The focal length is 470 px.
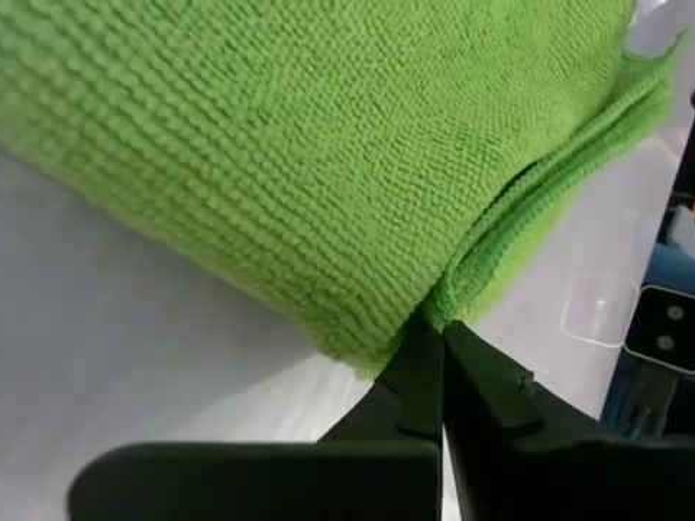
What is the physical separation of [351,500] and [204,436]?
0.071 meters

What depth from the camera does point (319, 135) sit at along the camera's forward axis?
0.321 ft

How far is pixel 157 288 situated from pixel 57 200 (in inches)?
0.84

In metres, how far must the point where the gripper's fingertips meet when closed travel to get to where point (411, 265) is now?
0.020

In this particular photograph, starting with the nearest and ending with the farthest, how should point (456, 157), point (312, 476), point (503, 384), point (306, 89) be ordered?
point (312, 476)
point (503, 384)
point (306, 89)
point (456, 157)

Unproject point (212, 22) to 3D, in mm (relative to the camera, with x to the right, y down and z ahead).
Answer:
(-23, -41, 84)

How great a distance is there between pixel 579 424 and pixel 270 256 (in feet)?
0.199

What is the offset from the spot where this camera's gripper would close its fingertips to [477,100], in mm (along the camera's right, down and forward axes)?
(15, -63, 15)

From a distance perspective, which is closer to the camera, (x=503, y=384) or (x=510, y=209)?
(x=503, y=384)

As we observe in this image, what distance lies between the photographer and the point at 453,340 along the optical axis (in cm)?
8.8

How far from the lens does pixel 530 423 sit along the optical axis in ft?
0.191

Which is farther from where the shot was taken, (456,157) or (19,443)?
(456,157)

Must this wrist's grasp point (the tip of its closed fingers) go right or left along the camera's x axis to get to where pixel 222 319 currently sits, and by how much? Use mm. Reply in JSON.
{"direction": "left", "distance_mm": 45}

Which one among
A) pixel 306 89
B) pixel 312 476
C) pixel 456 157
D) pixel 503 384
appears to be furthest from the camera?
pixel 456 157

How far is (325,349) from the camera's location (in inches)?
4.18

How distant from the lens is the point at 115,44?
74mm

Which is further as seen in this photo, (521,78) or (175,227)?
(521,78)

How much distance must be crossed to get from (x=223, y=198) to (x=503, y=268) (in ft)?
0.257

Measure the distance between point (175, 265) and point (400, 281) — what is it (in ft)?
0.154

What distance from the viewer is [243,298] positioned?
0.100m

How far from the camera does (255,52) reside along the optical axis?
8.9cm

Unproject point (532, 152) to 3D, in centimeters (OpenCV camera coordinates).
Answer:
(5.4, -3.1, 13.2)

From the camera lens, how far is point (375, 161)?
10.6 centimetres

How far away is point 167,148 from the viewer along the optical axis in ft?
0.260

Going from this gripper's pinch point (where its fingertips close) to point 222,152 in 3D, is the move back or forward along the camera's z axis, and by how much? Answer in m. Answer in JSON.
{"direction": "back", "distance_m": 0.023}

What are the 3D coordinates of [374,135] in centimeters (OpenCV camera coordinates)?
(0.6, -2.8, 10.6)
